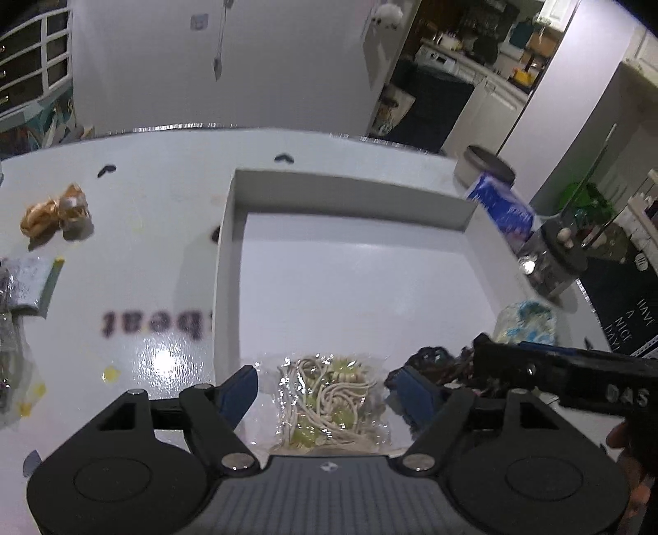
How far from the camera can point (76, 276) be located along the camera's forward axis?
0.226 metres

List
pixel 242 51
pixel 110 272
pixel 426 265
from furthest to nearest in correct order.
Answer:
pixel 242 51 → pixel 426 265 → pixel 110 272

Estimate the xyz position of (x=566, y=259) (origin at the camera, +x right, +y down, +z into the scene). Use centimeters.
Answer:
(32.4, -5.4, 32.2)

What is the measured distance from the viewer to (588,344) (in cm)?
35.2

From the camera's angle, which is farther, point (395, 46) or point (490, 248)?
point (395, 46)

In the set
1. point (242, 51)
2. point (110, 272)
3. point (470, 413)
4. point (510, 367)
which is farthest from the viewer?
point (242, 51)

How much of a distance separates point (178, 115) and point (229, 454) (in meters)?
1.153

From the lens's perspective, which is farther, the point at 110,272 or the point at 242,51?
the point at 242,51

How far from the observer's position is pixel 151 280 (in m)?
0.247

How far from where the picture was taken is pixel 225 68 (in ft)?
2.471

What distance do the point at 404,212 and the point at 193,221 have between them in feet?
0.812

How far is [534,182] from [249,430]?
1.840m

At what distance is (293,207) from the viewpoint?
33.1 centimetres

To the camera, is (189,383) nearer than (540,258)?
Yes

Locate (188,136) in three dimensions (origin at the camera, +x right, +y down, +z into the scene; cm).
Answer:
(-21.4, -24.9, 38.8)

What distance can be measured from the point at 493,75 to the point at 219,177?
2.176 metres

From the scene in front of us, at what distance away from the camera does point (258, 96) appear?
0.869 meters

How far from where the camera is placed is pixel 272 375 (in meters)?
0.228

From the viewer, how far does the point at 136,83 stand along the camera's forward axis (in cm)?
69.2

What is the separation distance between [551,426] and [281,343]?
206 millimetres

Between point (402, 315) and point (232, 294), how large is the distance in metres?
0.159

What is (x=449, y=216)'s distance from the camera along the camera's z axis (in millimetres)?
377

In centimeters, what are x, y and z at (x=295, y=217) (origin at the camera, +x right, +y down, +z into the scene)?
(-3.5, -8.9, 32.9)
